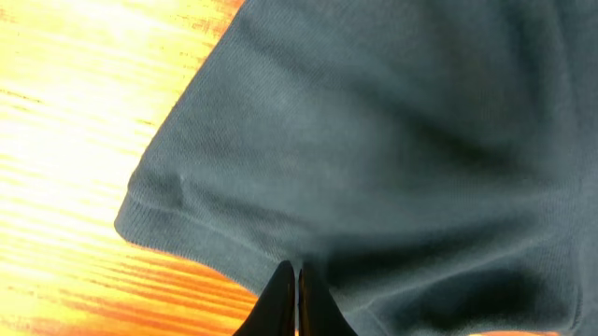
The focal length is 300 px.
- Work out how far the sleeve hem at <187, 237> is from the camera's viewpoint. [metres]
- ~0.130 metres
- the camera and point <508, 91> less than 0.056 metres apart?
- no
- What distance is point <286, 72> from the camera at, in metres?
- ~0.108 metres
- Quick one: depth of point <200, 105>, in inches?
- ~4.4 inches
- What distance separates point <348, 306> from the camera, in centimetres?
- ~14.4 centimetres
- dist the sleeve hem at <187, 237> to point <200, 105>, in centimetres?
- ~5.8 centimetres
